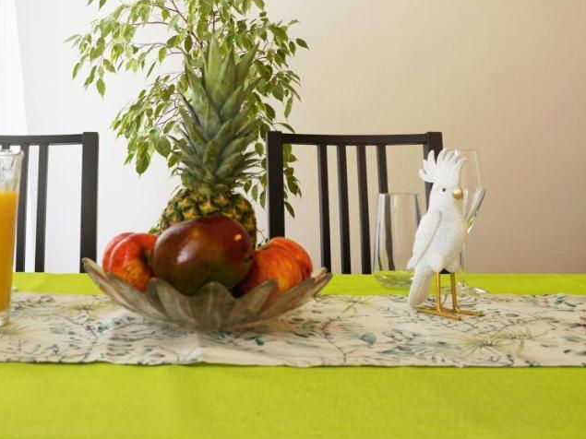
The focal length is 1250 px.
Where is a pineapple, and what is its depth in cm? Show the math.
Pixel: (214, 141)
Opposite edges: (209, 214), (224, 49)
Size in the image = √((224 - 209)² + (214 - 49)²) = 166 px
True size ≈ 19.8 cm
Depth = focal length · true size / size in the image = 1250 · 19.8 / 166 = 149.1 cm
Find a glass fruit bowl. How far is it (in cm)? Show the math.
Pixel: (208, 302)
Opposite edges: (99, 288), (314, 297)
Size in the image = √((314 - 99)² + (297 - 288)²) = 215 px
True size ≈ 21.4 cm
Depth = focal length · true size / size in the image = 1250 · 21.4 / 215 = 124.4 cm
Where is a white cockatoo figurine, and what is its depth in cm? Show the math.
Pixel: (440, 235)
Opposite edges: (434, 314), (446, 149)
Size in the image = √((446 - 434)² + (314 - 149)²) = 165 px
True size ≈ 17.5 cm
Depth = focal length · true size / size in the image = 1250 · 17.5 / 165 = 132.6 cm
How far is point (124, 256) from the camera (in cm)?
130.3
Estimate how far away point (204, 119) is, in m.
1.497
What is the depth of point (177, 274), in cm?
124.9
